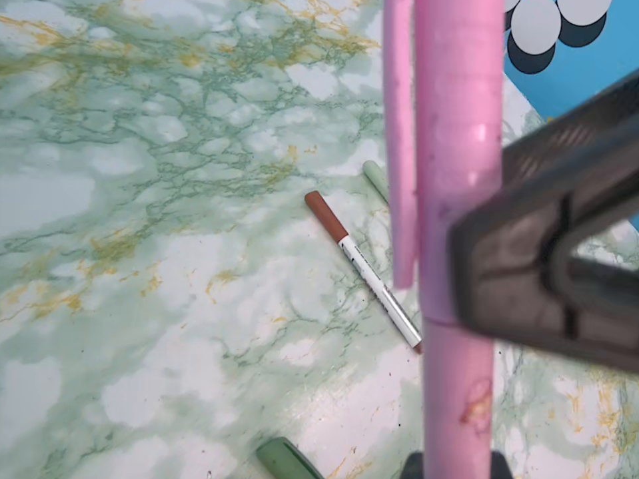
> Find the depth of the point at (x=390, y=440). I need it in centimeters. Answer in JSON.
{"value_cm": 29.4}
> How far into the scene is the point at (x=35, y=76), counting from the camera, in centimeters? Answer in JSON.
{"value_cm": 34.0}
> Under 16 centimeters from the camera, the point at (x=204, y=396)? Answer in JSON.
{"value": false}
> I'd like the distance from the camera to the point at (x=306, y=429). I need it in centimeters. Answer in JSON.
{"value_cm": 28.4}
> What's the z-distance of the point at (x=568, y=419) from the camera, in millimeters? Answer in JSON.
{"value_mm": 343}
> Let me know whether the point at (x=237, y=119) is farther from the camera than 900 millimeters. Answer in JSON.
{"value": false}
